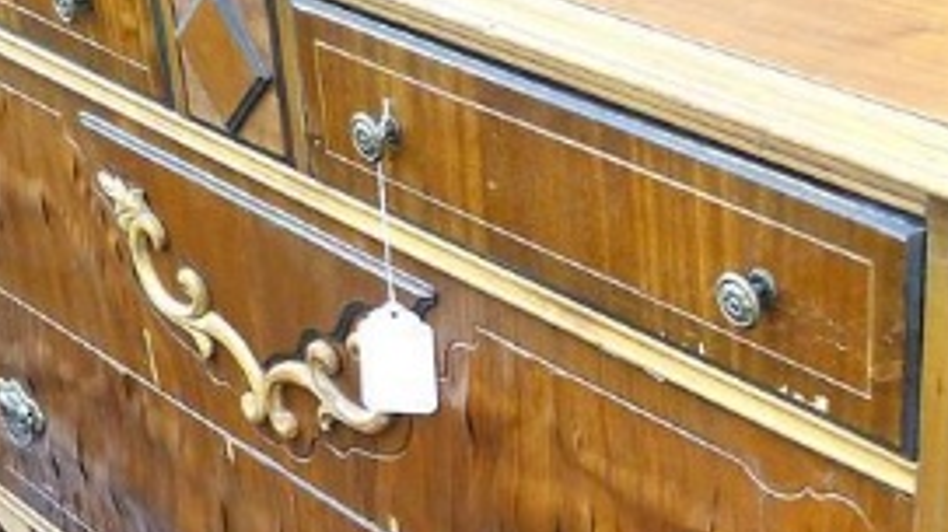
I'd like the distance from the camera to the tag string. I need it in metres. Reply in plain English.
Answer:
I'd estimate 1.86 m.
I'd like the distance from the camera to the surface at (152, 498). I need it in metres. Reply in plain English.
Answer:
I'd estimate 2.29 m.
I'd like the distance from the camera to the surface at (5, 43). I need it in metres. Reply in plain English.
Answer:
I'd estimate 2.15 m.
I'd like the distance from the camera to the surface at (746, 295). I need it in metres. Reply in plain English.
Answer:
I'd estimate 1.65 m.
